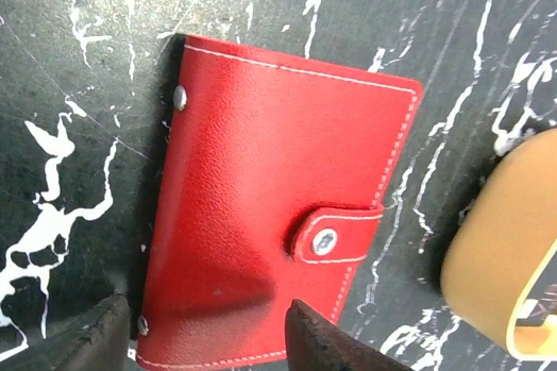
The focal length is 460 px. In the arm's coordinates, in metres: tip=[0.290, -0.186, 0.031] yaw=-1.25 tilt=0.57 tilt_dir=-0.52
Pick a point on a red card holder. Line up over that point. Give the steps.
Red card holder: pixel (290, 125)
Where the gripper would land: (204, 301)
Gap right in the picture ≈ 0.023 m
Gap up in the picture ≈ 0.057 m
Picture right, in the arm's axes = (cos(yaw), sin(yaw)) = (cos(-1.25), sin(-1.25)) = (0.315, -0.949)
Picture up, in the arm's axes = (-sin(yaw), cos(yaw)) = (0.949, 0.315)
Move = gap right * picture right + gap up * picture up = 0.023 * (0.315, -0.949) + 0.057 * (0.949, 0.315) = (0.061, -0.004) m
Goal = tip + move = (0.290, -0.186) + (0.061, -0.004) = (0.351, -0.190) m
Length of the move = sqrt(0.061^2 + (-0.004)^2) = 0.061 m
Lined up before the move (within 0.02 m)? 0.061 >= 0.02, so no
